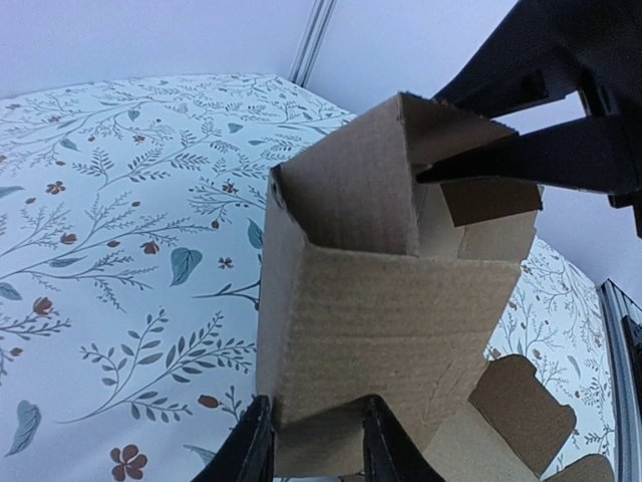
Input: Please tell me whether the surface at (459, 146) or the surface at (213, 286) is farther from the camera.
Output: Looking at the surface at (459, 146) and the surface at (213, 286), the one further back is the surface at (213, 286).
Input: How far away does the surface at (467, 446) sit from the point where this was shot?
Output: The camera sees the surface at (467, 446) at a depth of 157 mm.
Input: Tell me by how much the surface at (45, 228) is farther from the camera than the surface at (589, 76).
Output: The surface at (45, 228) is farther from the camera than the surface at (589, 76) by 87 mm.
